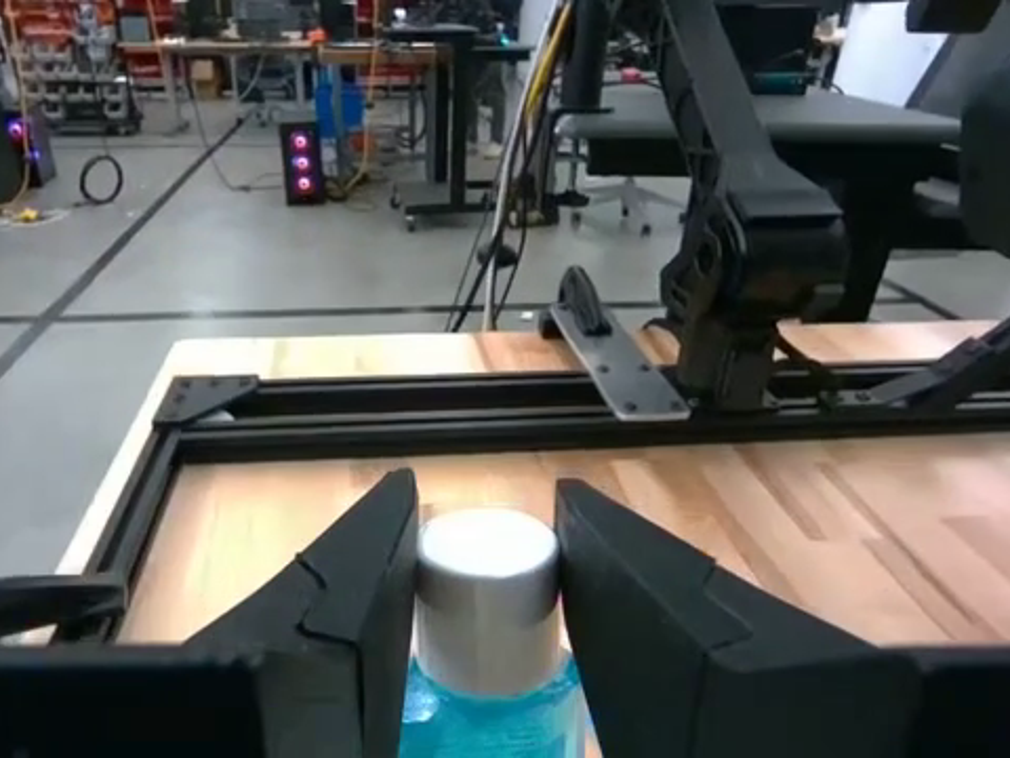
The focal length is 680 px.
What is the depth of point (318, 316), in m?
2.63
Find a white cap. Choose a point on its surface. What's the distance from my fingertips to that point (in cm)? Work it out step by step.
Where the fingertips would meet: at (486, 505), depth: about 11.0 cm
White cap: at (489, 624), depth: about 9.4 cm
Ahead = object depth - fingertip depth = 9.4 - 11.0 = -1.6 cm
Right of the fingertips: about -0.1 cm
Down from the fingertips: about 1.4 cm
Total distance = sqrt(ahead^2 + right^2 + down^2) = sqrt((-1.6)^2 + (-0.1)^2 + 1.4^2) = 2.1 cm
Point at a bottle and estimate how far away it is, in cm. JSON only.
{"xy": [493, 704], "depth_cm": 9.8}
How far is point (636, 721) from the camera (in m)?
0.07
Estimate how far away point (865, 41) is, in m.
3.60
